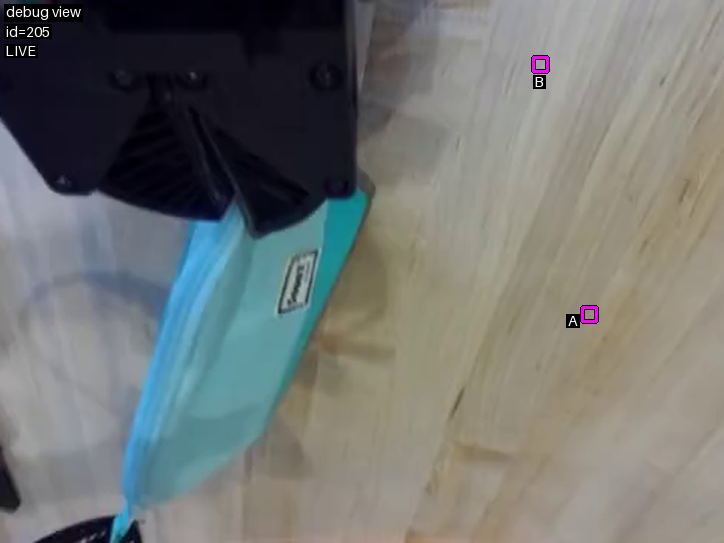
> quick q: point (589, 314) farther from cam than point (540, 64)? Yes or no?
Yes
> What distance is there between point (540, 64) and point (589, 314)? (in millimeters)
130 mm
